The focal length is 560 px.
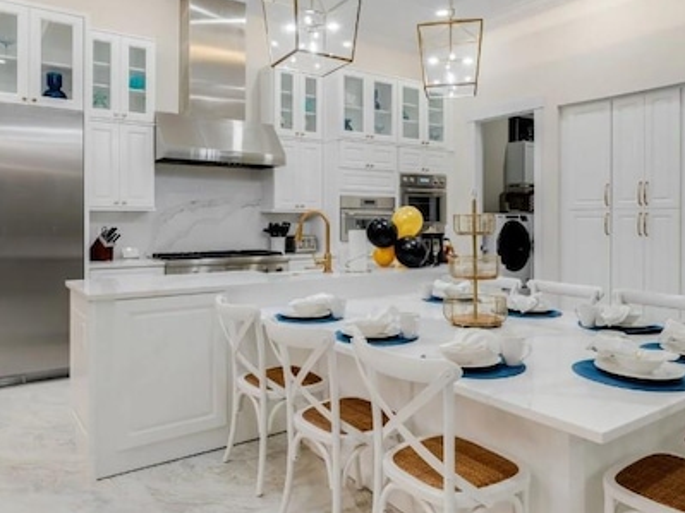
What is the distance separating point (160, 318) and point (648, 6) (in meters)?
4.47

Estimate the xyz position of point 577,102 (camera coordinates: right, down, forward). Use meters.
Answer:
(2.15, -1.41, 5.02)

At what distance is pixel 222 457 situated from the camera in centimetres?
281

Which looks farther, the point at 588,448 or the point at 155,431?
the point at 155,431

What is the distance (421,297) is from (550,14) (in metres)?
3.69

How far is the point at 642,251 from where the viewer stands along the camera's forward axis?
468cm

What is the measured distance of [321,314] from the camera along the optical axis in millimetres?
2438

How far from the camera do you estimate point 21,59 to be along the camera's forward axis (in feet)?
12.6

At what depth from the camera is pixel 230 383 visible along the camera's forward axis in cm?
289

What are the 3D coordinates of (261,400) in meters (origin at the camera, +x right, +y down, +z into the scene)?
(-0.34, 0.61, 2.42)

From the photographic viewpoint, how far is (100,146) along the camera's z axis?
4.38 meters

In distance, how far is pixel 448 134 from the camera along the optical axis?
6.44 m

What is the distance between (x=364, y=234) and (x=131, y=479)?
1.82 metres

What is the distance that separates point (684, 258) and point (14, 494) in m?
4.64

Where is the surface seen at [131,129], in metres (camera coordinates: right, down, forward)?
(-1.72, -1.04, 4.51)

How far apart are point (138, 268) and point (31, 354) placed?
946 mm

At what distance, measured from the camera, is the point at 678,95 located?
14.4 feet

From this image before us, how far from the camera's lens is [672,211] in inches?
176

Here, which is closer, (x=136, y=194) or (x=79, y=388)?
(x=79, y=388)

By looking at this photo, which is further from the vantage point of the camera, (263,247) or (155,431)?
(263,247)

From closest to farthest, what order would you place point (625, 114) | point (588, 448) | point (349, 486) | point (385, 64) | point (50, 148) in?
point (588, 448) < point (349, 486) < point (50, 148) < point (625, 114) < point (385, 64)

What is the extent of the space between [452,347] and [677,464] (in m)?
0.73

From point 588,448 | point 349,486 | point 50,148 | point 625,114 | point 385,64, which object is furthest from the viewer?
point 385,64
